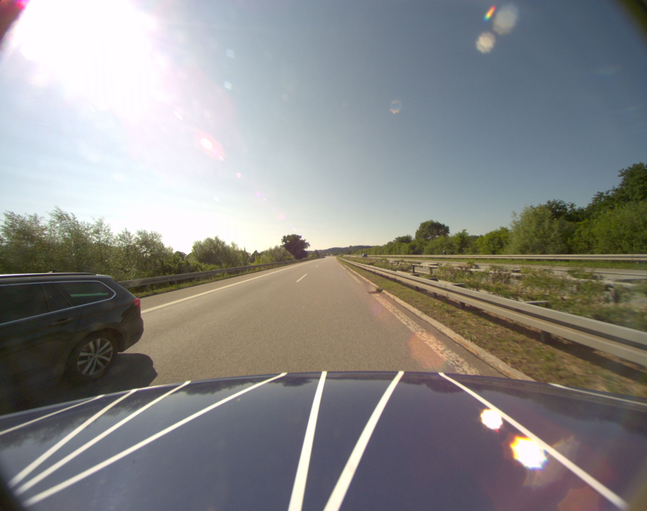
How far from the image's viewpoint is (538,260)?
19634 millimetres

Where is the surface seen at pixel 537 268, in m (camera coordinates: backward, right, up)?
(-15.54, 14.55, -0.71)

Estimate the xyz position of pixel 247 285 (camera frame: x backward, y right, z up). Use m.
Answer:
(-13.57, -4.59, -1.64)

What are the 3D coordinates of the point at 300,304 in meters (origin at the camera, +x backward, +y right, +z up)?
(-7.81, -0.84, -1.60)

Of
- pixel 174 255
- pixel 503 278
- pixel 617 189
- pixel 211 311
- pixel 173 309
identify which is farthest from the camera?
pixel 617 189

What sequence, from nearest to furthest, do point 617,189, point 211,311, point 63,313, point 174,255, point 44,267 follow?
point 63,313, point 211,311, point 44,267, point 174,255, point 617,189

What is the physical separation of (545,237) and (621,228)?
15.5ft

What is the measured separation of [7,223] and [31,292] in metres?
17.1

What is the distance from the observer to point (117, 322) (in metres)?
3.31

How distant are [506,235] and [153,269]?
3616 centimetres

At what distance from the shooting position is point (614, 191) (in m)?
27.5

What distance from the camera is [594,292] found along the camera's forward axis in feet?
11.1

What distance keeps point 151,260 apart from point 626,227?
33.7 metres

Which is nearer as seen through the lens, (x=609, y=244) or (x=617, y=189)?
(x=609, y=244)

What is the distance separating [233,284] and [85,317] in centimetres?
1193

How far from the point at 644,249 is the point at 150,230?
34.7m

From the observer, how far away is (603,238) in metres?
15.5

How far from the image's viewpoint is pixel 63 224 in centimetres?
1273

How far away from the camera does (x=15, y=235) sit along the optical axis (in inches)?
450

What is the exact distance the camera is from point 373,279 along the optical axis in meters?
13.2

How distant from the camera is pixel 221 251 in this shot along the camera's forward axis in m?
30.1

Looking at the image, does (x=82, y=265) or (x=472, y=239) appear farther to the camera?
(x=472, y=239)
